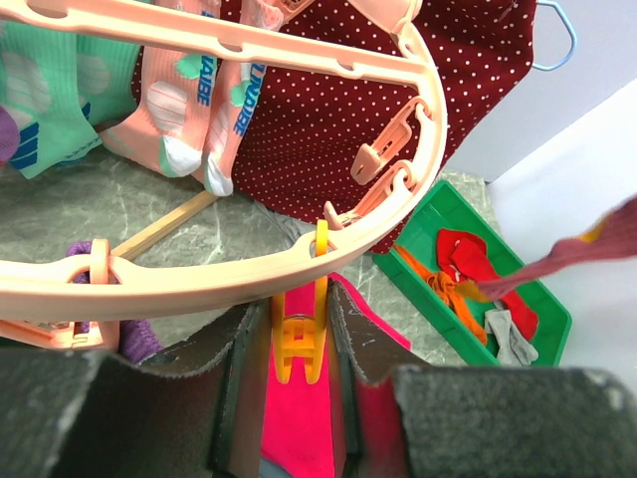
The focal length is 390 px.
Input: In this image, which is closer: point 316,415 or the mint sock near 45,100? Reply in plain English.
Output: The mint sock near 45,100 is closer.
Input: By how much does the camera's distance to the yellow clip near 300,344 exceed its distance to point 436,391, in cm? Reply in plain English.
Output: 10.2 cm farther.
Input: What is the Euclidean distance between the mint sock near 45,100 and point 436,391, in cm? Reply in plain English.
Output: The distance is about 43.8 cm.
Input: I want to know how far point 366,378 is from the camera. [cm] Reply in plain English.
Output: 6.2 cm, roughly.
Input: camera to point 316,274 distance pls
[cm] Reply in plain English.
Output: Around 11.6 cm.
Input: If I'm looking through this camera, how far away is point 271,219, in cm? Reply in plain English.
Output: Somewhere near 61.3 cm.
